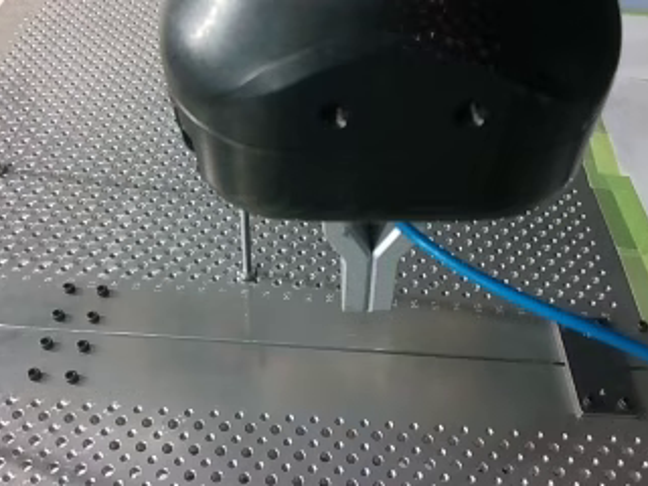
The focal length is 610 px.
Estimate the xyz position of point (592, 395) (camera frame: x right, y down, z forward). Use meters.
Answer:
(0.227, 0.129, 0.519)

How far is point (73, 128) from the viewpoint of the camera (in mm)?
722

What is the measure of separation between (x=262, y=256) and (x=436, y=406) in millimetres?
221

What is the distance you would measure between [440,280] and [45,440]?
1.213ft

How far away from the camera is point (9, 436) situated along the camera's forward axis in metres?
0.465

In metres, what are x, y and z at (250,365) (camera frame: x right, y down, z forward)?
(-0.063, 0.105, 0.521)

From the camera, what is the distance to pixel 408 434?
48.4 centimetres

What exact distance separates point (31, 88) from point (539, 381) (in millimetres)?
676

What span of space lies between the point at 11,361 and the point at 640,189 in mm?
688

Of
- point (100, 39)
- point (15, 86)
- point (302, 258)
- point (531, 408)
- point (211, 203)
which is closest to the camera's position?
point (531, 408)

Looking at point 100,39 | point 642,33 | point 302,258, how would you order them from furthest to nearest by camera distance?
point 642,33 > point 100,39 > point 302,258

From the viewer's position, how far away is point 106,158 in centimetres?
69.0

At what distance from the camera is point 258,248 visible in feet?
2.014

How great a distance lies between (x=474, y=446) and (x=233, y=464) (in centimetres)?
18.8

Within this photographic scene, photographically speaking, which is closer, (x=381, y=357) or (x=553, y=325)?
(x=381, y=357)

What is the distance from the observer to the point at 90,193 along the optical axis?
651 millimetres

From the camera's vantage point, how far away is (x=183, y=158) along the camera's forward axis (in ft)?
2.293

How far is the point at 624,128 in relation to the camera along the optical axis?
2.655 ft

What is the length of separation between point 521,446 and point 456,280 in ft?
0.562

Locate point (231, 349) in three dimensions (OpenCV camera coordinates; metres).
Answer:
(-0.080, 0.092, 0.531)

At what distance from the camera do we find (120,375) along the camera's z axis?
0.506 meters

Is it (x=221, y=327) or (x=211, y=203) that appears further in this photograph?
(x=211, y=203)

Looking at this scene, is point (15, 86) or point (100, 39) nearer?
point (15, 86)
